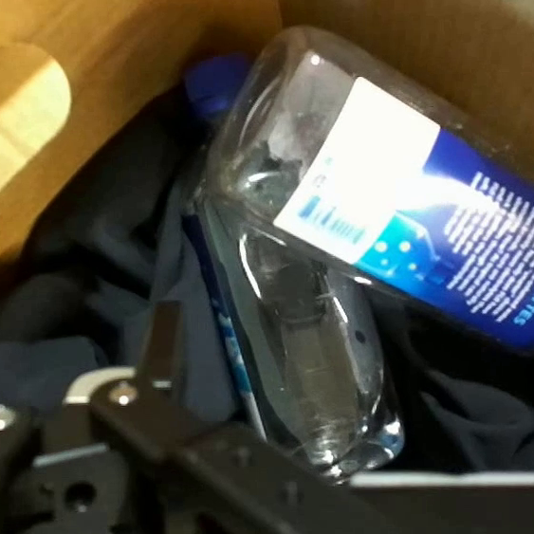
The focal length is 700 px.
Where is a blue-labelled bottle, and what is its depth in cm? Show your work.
Position in the image: (292, 307)
Edges: (227, 347), (367, 302)
Apparent size = √((367 − 227)² + (347 − 302)²) = 147 px
Real size ≈ 5.8 cm
Distance from the camera = focal length × real size / apparent size = 700 × 5.8 / 147 = 27.6 cm
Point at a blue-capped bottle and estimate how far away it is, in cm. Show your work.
Position in the image: (355, 165)
Edges: (365, 282), (467, 117)
Apparent size = √((467 − 365)² + (282 − 117)²) = 194 px
Real size ≈ 6.0 cm
Distance from the camera = focal length × real size / apparent size = 700 × 6.0 / 194 = 21.6 cm
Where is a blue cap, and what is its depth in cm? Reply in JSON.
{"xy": [216, 78], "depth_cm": 27.9}
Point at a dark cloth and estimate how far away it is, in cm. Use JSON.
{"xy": [111, 263], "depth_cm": 26.9}
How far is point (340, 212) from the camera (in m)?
0.21
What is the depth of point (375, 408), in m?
0.28
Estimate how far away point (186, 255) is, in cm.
26.5
